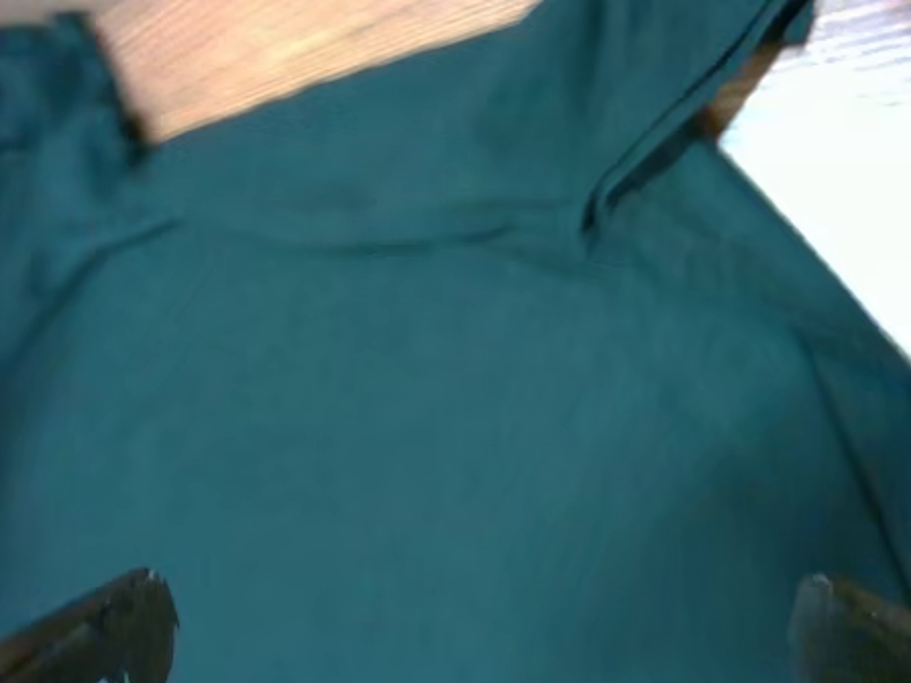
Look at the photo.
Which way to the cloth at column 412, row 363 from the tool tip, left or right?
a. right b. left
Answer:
b.
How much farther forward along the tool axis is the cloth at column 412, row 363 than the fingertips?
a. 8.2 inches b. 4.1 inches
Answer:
a.
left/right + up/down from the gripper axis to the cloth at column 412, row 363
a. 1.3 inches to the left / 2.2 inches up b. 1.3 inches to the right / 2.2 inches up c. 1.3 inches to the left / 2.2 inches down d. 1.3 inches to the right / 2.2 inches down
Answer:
c.
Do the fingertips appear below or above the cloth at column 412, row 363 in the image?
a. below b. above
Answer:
a.
